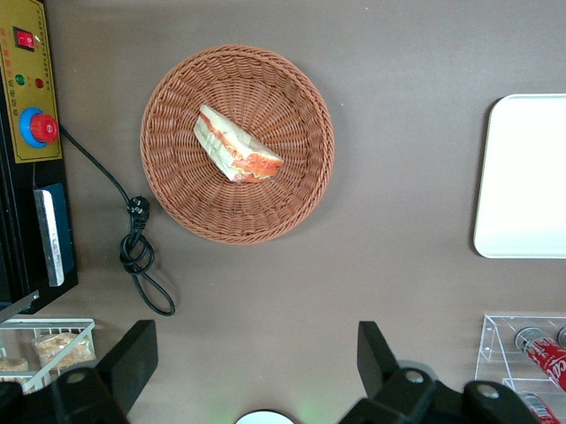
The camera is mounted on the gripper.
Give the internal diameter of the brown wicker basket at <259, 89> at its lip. 272mm
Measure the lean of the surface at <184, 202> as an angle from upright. 34 deg
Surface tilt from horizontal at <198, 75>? 60 deg
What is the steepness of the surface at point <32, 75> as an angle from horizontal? 86 deg
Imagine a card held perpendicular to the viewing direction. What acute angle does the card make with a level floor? 13 deg
